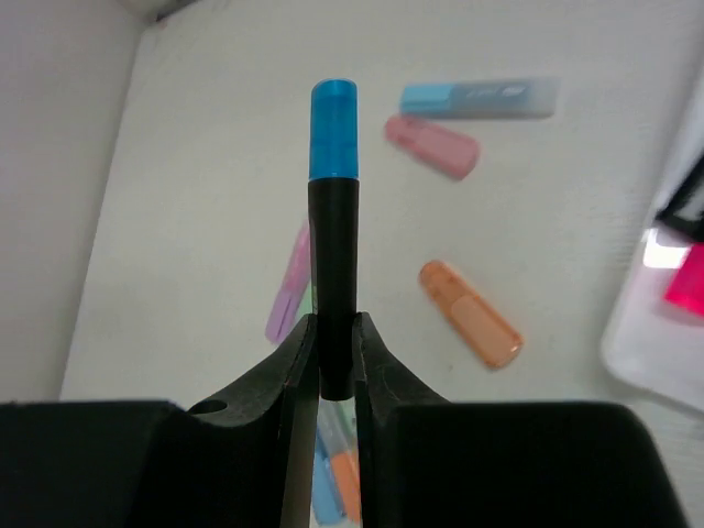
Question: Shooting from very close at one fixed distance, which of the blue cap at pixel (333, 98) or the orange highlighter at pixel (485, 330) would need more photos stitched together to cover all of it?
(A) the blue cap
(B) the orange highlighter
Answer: (B)

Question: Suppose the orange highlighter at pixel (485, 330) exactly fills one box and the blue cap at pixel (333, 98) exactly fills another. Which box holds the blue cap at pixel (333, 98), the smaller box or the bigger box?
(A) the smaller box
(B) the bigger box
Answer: (A)

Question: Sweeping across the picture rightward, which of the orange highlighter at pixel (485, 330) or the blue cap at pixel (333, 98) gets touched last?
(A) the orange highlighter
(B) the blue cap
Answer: (A)

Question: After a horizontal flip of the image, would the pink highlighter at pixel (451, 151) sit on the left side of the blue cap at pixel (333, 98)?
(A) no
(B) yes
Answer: (B)

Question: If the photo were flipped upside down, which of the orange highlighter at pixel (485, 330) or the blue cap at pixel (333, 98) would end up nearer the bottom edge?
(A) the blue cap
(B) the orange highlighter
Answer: (A)

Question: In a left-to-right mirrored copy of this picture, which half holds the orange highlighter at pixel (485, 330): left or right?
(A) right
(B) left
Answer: (B)

